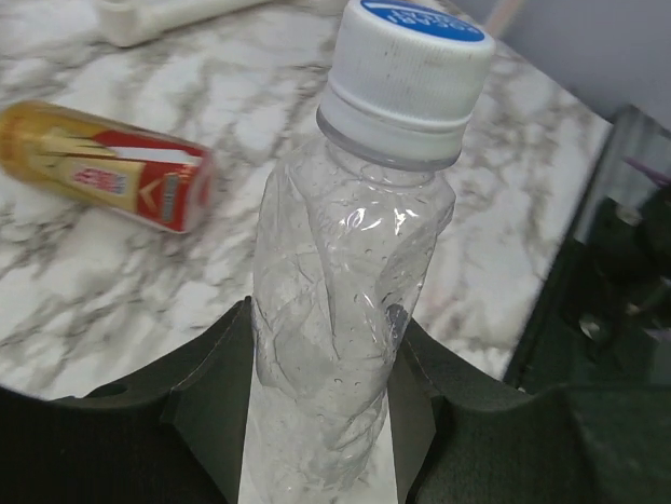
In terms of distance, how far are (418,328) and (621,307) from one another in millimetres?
452

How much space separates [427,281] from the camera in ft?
1.357

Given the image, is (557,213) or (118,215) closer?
(118,215)

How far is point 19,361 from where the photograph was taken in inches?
11.52

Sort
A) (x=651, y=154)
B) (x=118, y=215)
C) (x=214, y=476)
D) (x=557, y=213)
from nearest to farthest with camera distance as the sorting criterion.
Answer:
(x=214, y=476)
(x=118, y=215)
(x=557, y=213)
(x=651, y=154)

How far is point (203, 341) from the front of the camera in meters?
0.106

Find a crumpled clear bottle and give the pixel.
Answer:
(342, 287)

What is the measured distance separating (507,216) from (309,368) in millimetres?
427

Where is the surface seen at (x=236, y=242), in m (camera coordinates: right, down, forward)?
(-0.087, -0.008, 0.374)

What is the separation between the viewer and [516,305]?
0.431 metres

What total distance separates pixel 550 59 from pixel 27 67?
67.6cm

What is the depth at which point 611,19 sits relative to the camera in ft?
1.868

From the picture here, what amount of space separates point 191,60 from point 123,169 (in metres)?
0.200

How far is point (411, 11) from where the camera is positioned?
78mm

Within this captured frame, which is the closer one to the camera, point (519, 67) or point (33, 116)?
point (33, 116)

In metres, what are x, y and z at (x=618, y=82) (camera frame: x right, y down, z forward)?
(0.420, -0.251, 0.619)

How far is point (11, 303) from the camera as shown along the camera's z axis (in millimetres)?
305

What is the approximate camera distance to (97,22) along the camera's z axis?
0.427 m
